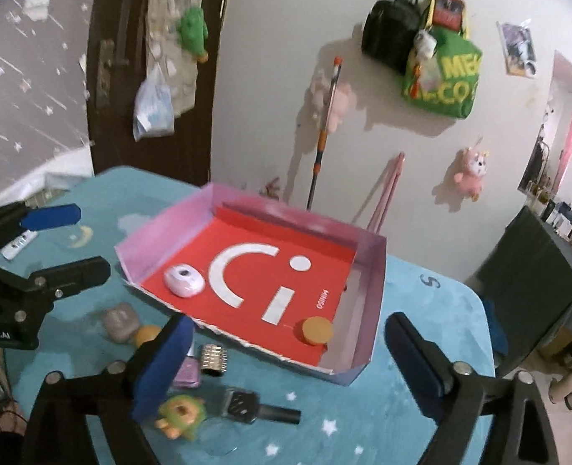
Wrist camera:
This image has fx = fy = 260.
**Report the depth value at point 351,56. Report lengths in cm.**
95.9 centimeters

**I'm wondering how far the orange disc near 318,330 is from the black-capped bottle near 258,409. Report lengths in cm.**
11.8 centimeters

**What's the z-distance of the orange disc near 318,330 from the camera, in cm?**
28.2 centimeters

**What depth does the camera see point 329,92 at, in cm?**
99.9 centimeters

